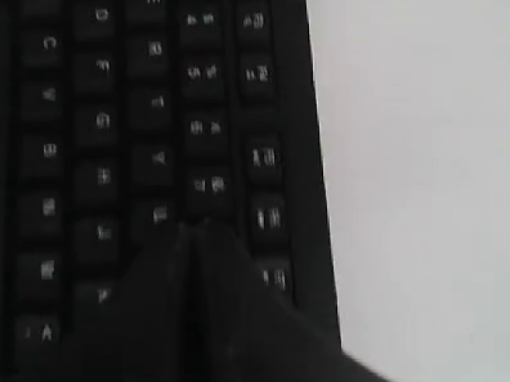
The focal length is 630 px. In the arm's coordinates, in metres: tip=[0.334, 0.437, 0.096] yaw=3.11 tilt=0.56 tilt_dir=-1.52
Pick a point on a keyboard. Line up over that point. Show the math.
Keyboard: pixel (95, 72)
Going straight down, the gripper lands at: (195, 278)
Gap right in the picture ≈ -0.036 m
Gap up in the picture ≈ 0.071 m
Picture right, in the arm's axes = (cos(yaw), sin(yaw)) = (cos(3.11), sin(3.11)) = (-1.000, 0.032)
Picture up, in the arm's axes = (-sin(yaw), cos(yaw)) = (-0.032, -1.000)
Move = gap right * picture right + gap up * picture up = -0.036 * (-1.000, 0.032) + 0.071 * (-0.032, -1.000) = (0.034, -0.072) m
New position = tip + move = (0.334, 0.437) + (0.034, -0.072) = (0.368, 0.365) m
Distance to move = sqrt(0.034^2 + (-0.072)^2) = 0.080 m
Lined up before moving (within 0.02 m)? 0.080 >= 0.02, so no
